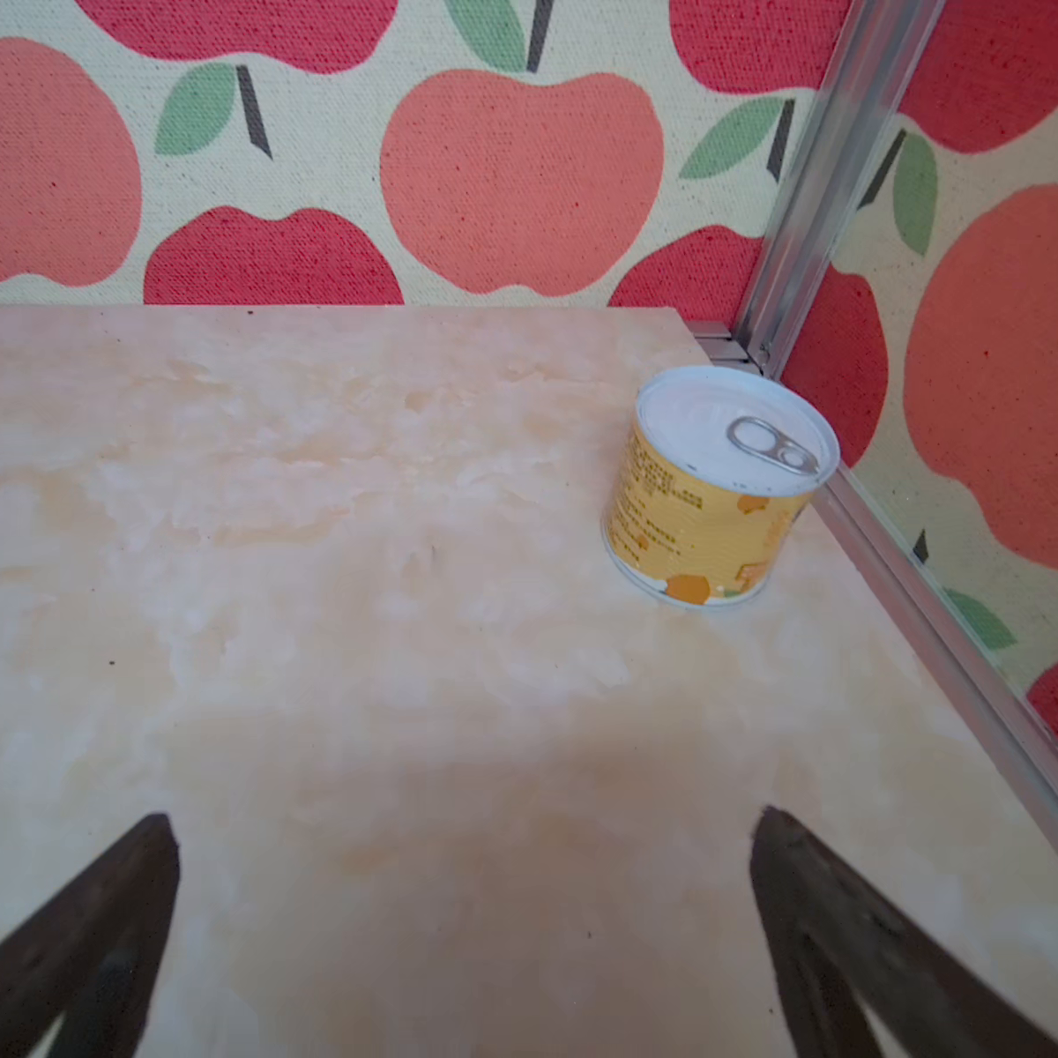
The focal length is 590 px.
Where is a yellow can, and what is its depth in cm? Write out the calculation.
Pixel: (733, 450)
Edges: (641, 586), (768, 381)
Span in the image = √((768 - 641)² + (586 - 381)²) = 241 px
Physical span ≈ 9.8 cm
Distance = focal length × physical span / span in the image = 590 × 9.8 / 241 = 24.0 cm
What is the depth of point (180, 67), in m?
0.35
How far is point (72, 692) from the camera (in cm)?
20.3
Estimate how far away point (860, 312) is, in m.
0.39
